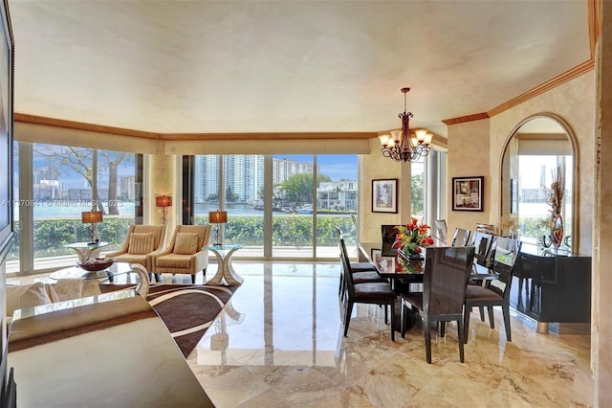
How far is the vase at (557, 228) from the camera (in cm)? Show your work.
Opposite edges: (557, 213), (557, 247)
Real span ≈ 37.2 cm
Span in pixels = 247 - 213 = 34 px
Focal length ≈ 310 px
Depth = focal length * real span / span in pixels = 310 * 37.2 / 34 = 339.2 cm
